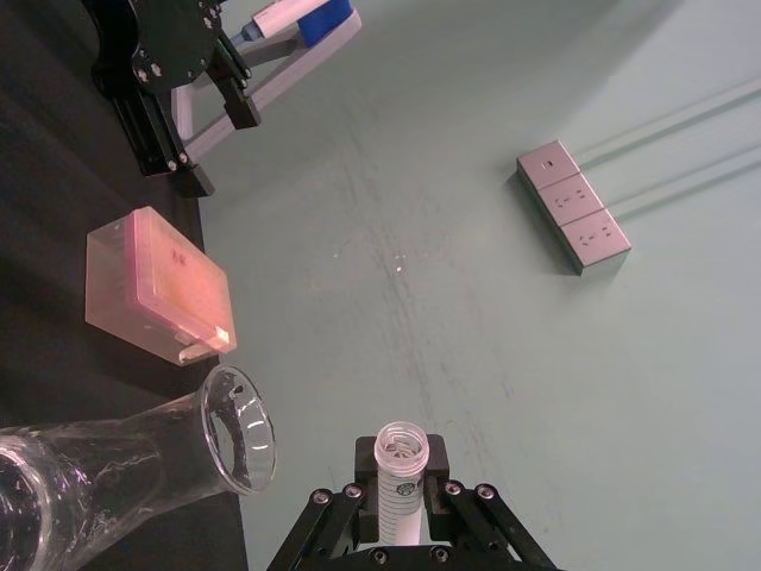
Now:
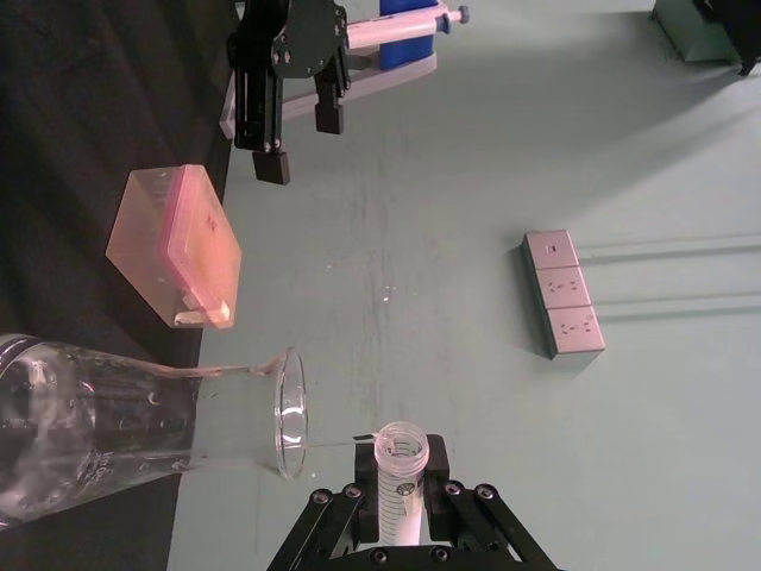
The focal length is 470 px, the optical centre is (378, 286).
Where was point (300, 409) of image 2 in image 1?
[262, 420]
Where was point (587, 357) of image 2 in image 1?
[616, 261]
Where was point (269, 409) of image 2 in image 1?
[200, 437]
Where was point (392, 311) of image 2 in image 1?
[409, 278]
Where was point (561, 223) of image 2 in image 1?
[551, 134]
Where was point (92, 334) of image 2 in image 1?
[99, 398]
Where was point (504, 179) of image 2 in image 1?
[481, 110]
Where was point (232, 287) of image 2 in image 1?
[225, 310]
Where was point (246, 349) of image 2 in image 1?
[282, 358]
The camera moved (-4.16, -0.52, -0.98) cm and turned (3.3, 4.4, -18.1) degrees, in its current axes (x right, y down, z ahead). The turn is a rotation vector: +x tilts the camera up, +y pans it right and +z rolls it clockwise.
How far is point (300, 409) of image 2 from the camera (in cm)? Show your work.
Same point in image 1: (262, 420)
Lens distortion: small
With the camera's turn undone = (262, 420) rotated by (-3.3, -4.4, 18.1) degrees = (179, 403)
Disparity in x = 179 − 300 = -121 px
Pixels from centre = 179 − 378 = -199 px
Depth = (focal length × move right − pixels from centre × move ahead) / disparity = (470 × (-4.16) − (-199) × (-0.98)) / (-121) = (-1955.2 − 195.02) / (-121) = -2150.22 / (-121) = 17.8 cm
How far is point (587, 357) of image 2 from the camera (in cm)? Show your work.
Same point in image 1: (616, 261)
Lens distortion: small
With the camera's turn undone = (616, 261) rotated by (-3.3, -4.4, 18.1) degrees = (565, 355)
Disparity in x = 565 − 587 = -22 px
Pixels from centre = 565 − 378 = 187 px
Depth = (focal length × move right − pixels from centre × move ahead) / disparity = (470 × (-4.16) − 187 × (-0.98)) / (-22) = (-1955.2 − (-183.26)) / (-22) = -1771.94 / (-22) = 80.5 cm
